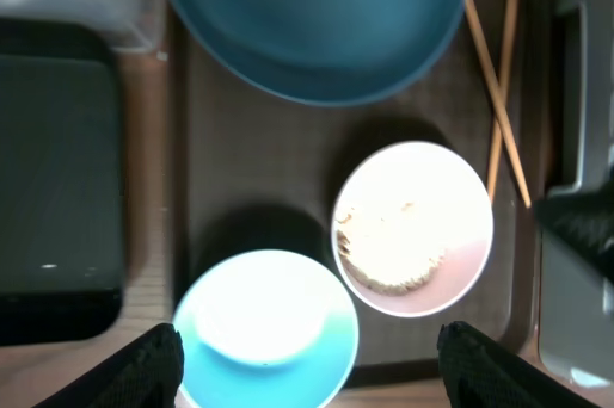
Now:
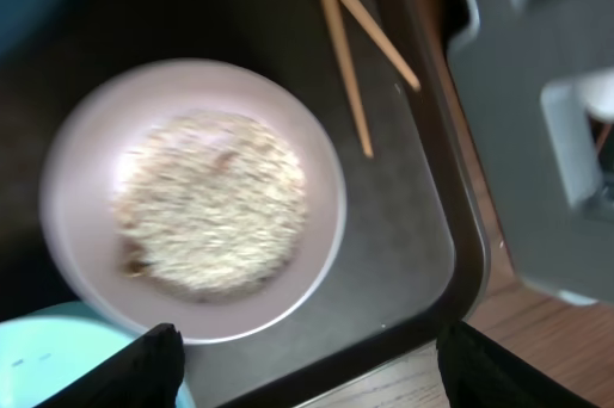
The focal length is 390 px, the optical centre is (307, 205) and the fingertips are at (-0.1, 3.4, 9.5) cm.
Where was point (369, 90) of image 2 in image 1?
[497, 199]
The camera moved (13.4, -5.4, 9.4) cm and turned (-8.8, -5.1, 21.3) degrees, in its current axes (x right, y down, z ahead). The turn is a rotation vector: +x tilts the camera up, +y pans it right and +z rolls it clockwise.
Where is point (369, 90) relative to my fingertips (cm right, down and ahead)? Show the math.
In image 1: (497, 199)
Lens distortion: small
Corrected for the turn = (497, 199) rotated by (8.8, 5.1, -21.3) degrees = (519, 57)
Parallax in x = 519 - 369 = 150 px
Pixels from centre = 519 - 307 = 212 px
Depth = (focal length * move right - pixels from centre * move ahead) / parallax = (390 * 13.4 - 212 * 9.4) / 150 = (5226 - 1992.8) / 150 = 3233.2 / 150 = 21.6 cm
Right of the camera = (x - centre x) * depth / focal length = (369 - 307) * 21.6 / 390 = 3.4 cm
Down from the camera = (y - centre y) * depth / focal length = (90 - 205) * 21.6 / 390 = -6.4 cm
From the fingertips = (right, down, depth) - fingertips = (3.4, -6.4, 21.6) - (-0.1, 3.4, 9.5) = (3.5, -9.8, 12.1) cm
Between the fingers? no
